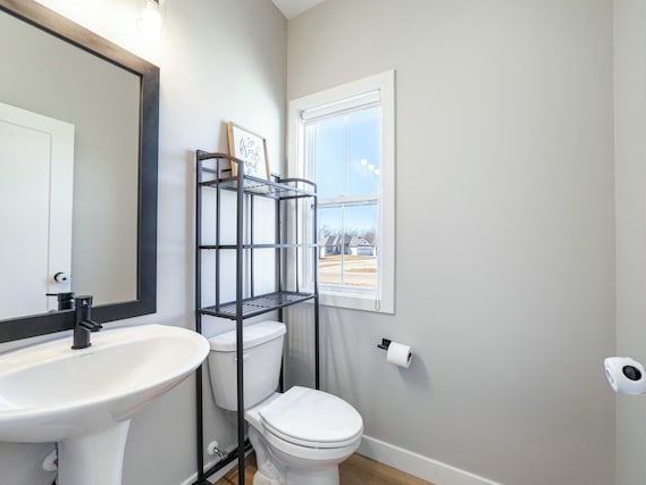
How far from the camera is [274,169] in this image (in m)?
1.88

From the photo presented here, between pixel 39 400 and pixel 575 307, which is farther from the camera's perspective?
pixel 575 307

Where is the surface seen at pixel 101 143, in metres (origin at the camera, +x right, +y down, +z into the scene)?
(-0.83, -0.37, 1.12)

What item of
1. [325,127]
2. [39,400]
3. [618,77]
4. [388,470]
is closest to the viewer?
[39,400]

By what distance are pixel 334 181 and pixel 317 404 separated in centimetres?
129

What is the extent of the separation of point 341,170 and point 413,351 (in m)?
1.16

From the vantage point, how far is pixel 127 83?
1.18 metres

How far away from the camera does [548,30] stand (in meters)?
1.18

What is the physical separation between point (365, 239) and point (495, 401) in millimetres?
1049

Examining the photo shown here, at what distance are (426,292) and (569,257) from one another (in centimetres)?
62

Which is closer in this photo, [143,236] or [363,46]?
[143,236]

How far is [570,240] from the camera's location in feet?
3.75

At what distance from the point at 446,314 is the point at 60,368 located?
149 centimetres

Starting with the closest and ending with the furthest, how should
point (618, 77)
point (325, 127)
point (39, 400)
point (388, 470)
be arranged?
point (39, 400)
point (618, 77)
point (388, 470)
point (325, 127)

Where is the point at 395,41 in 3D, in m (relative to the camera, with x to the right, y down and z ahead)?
(0.40, -1.11, 1.56)

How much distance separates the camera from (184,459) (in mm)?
1343

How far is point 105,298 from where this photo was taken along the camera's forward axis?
3.66 feet

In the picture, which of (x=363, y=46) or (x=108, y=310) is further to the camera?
(x=363, y=46)

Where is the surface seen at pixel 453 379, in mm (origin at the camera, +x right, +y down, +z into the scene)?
(651, 682, 1393)

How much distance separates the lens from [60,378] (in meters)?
0.87

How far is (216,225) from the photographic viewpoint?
1.42m

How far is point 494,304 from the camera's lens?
1.30 m

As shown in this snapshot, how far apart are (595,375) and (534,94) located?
1.19 m
